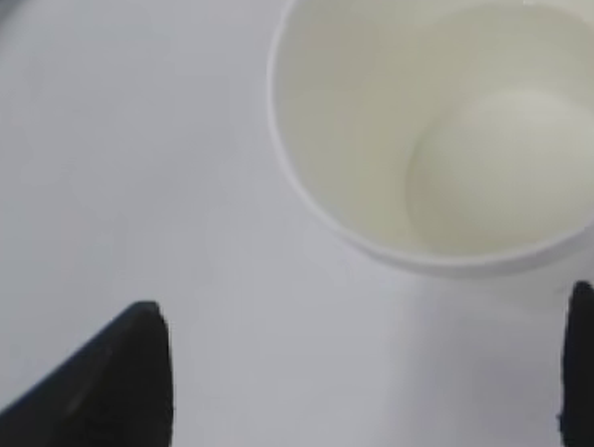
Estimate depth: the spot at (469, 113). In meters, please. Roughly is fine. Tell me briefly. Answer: About 0.23 m.
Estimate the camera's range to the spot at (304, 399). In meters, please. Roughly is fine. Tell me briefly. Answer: Depth: 0.22 m.
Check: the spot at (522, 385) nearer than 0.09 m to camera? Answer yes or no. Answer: no
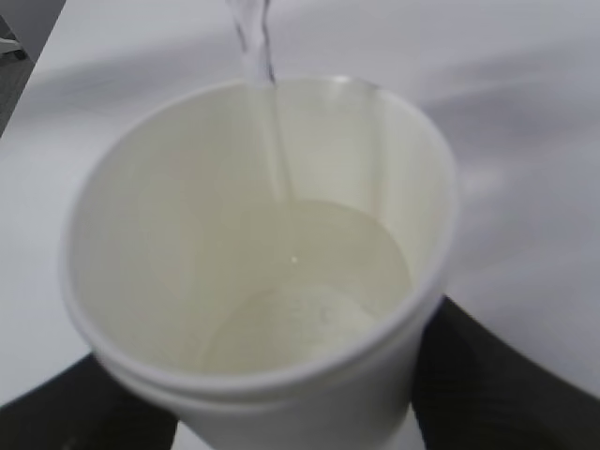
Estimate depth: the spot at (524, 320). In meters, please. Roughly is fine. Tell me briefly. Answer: About 0.20 m.
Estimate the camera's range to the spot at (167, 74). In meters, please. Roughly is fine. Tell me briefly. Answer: Depth: 0.40 m.
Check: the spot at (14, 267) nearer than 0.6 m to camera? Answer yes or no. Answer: yes
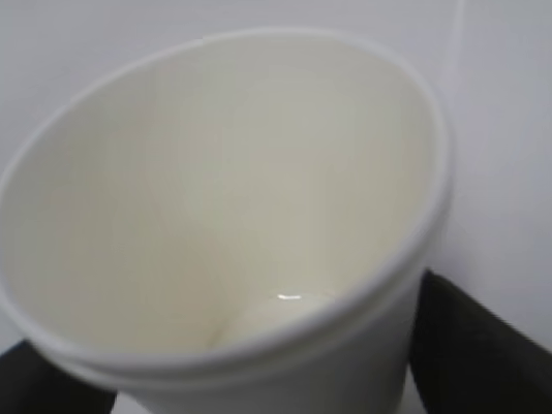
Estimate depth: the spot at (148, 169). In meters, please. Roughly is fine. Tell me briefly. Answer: About 0.11 m.
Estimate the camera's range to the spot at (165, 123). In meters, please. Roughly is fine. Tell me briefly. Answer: Depth: 0.11 m.
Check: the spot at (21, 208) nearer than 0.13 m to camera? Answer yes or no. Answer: yes
